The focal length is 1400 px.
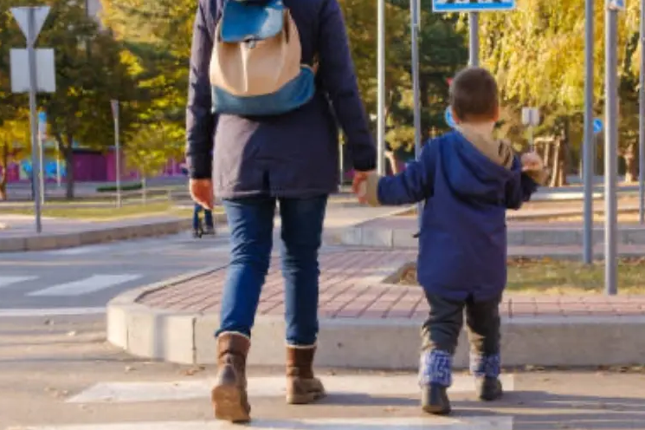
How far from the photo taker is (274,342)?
24.2 feet

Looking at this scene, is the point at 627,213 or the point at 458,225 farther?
the point at 627,213

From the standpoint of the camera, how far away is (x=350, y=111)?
5721 millimetres

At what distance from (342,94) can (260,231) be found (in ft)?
2.18

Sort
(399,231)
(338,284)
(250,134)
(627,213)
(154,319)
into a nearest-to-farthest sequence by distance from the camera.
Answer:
(250,134)
(154,319)
(338,284)
(399,231)
(627,213)

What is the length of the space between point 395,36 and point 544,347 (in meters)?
48.8

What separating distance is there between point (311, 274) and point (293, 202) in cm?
39

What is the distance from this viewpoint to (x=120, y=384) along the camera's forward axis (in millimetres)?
6911

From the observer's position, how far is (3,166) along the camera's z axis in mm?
59842

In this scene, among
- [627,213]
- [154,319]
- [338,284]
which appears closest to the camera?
[154,319]

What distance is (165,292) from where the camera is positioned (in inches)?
376

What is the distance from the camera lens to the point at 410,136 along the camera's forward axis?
6500cm

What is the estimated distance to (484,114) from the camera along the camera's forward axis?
19.3ft

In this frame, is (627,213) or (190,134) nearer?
(190,134)

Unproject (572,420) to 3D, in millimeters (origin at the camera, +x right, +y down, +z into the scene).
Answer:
(995, 818, 5591)

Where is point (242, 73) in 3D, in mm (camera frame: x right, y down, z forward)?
(-317, -563, 5574)

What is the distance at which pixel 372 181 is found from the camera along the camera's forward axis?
5832 millimetres

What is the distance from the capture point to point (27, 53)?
838 inches

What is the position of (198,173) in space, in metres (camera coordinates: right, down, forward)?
(-0.53, -0.18, 5.99)

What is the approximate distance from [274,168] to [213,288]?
168 inches

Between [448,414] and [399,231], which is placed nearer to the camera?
[448,414]

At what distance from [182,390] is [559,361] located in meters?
1.90

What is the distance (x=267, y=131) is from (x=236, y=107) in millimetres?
158
